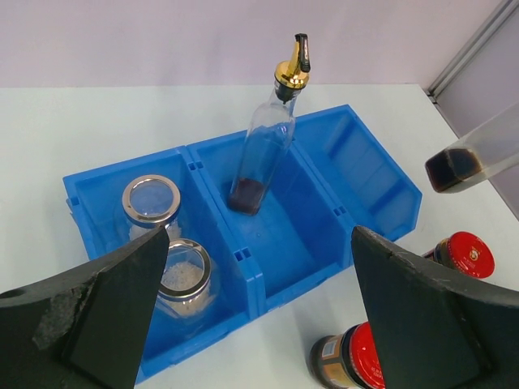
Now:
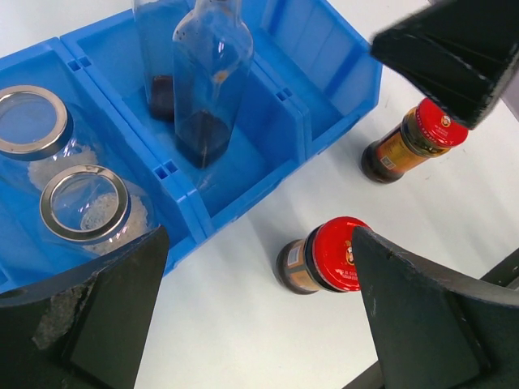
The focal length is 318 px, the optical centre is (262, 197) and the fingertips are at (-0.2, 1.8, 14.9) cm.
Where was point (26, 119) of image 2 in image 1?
[153, 198]
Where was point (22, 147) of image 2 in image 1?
[146, 218]
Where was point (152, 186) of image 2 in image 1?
[226, 266]
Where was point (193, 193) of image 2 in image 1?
[259, 276]
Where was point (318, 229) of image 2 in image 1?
[356, 327]
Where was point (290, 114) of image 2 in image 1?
[341, 226]
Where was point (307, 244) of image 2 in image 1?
[345, 338]
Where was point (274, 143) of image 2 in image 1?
[324, 247]
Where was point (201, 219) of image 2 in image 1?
[259, 299]
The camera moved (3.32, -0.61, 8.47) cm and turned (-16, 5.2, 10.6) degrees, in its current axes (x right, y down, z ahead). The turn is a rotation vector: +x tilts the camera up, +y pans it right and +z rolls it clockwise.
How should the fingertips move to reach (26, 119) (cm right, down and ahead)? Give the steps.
Match in image 1: (153, 198)
Lens distortion: small
Without the rotation = (153, 198) rotated by (16, -5.2, -10.6) degrees = (109, 130)
Shift in x = 109 − 26 = 83 px
Pixels from centre = 109 − 262 = -153 px
Depth = (focal length × move right − pixels from centre × move ahead) / shift = (318 × 3.32 − (-153) × 8.47) / 83 = (1055.76 − (-1295.91)) / 83 = 2351.67 / 83 = 28.3 cm
Right of the camera ≈ -21.3 cm
Down from the camera ≈ -7.0 cm
From the fingertips = (right, down, depth) − fingertips = (-21.3, -7.0, 28.3) − (-0.2, 1.8, 14.9) = (-21.1, -8.8, 13.4) cm
Between the fingers? no
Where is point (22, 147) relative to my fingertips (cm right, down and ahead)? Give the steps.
Match in image 1: (146, 218)
Lens distortion: small
Without the rotation = (146, 218) rotated by (16, -5.2, -10.6) degrees = (108, 153)
Shift in x = 108 − 22 = 86 px
Pixels from centre = 108 − 262 = -154 px
Depth = (focal length × move right − pixels from centre × move ahead) / shift = (318 × 3.32 − (-154) × 8.47) / 86 = (1055.76 − (-1304.38)) / 86 = 2360.14 / 86 = 27.4 cm
Right of the camera ≈ -21.0 cm
Down from the camera ≈ -4.3 cm
From the fingertips = (right, down, depth) − fingertips = (-21.0, -4.3, 27.4) − (-0.2, 1.8, 14.9) = (-20.8, -6.1, 12.5) cm
Between the fingers? no
